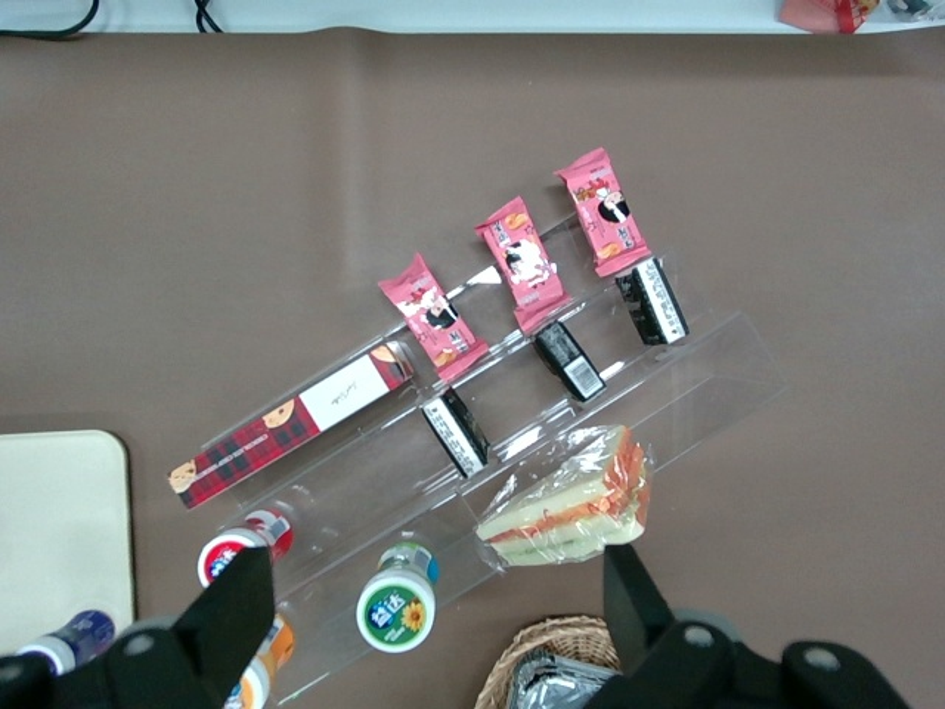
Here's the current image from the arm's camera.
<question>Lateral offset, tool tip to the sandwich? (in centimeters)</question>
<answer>right by 8.5</answer>
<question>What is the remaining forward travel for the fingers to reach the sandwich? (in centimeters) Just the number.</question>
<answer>23.3</answer>
